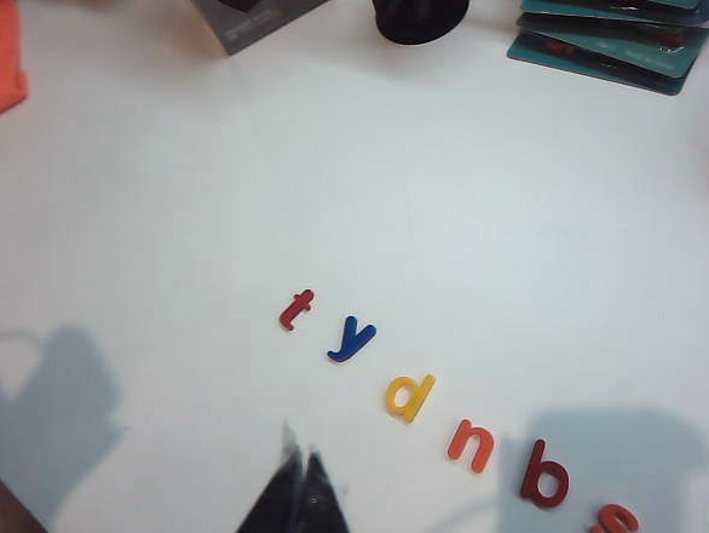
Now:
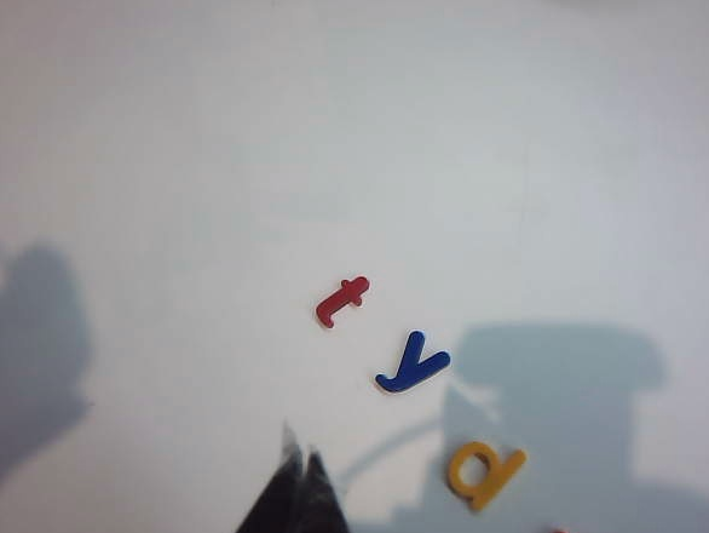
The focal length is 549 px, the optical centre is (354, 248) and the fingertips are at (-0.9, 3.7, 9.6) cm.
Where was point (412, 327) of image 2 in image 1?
[347, 314]
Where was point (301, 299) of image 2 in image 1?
[268, 316]
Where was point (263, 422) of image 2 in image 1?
[255, 415]
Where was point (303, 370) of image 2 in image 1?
[276, 363]
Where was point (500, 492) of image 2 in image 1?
[421, 405]
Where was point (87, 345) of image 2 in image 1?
[115, 388]
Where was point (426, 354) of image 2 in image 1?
[359, 329]
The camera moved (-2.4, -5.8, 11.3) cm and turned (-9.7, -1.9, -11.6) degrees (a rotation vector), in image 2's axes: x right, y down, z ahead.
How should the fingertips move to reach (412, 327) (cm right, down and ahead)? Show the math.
Match in image 1: (347, 314)
Lens distortion: small
With the camera's turn undone = (347, 314) rotated by (9.7, 1.9, 11.6) degrees = (361, 220)
Disparity in y = 220 - 327 = -107 px
Pixels from centre = 220 - 248 = -28 px
Depth = (focal length · move down - pixels from centre · move ahead) / disparity = (549 · (-5.8) - (-28) · 11.3) / (-107) = (-3184.2 - (-316.4)) / (-107) = -2867.8 / (-107) = 26.8 cm
Right of the camera = (x - centre x) · depth / focal length = (412 - 354) · 26.8 / 549 = 2.8 cm
Down from the camera = (y - centre y) · depth / focal length = (327 - 248) · 26.8 / 549 = 3.9 cm
Offset = (right, down, depth) - fingertips = (2.8, 3.9, 26.8) - (-0.9, 3.7, 9.6) = (3.7, 0.2, 17.2) cm
Would the fingertips close on that exact spot? no
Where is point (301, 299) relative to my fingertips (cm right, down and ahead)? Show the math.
Match in image 1: (268, 316)
Lens distortion: small
With the camera's turn undone = (268, 316) rotated by (9.7, 1.9, 11.6) degrees = (284, 207)
Disparity in y = 207 - 299 = -92 px
Pixels from centre = 207 - 248 = -41 px
Depth = (focal length · move down - pixels from centre · move ahead) / disparity = (549 · (-5.8) - (-41) · 11.3) / (-92) = (-3184.2 - (-463.3)) / (-92) = -2720.9 / (-92) = 29.6 cm
Right of the camera = (x - centre x) · depth / focal length = (301 - 354) · 29.6 / 549 = -2.9 cm
Down from the camera = (y - centre y) · depth / focal length = (299 - 248) · 29.6 / 549 = 2.7 cm
Offset = (right, down, depth) - fingertips = (-2.9, 2.7, 29.6) - (-0.9, 3.7, 9.6) = (-2.0, -1.0, 20.0) cm
Would the fingertips close on that exact spot? no
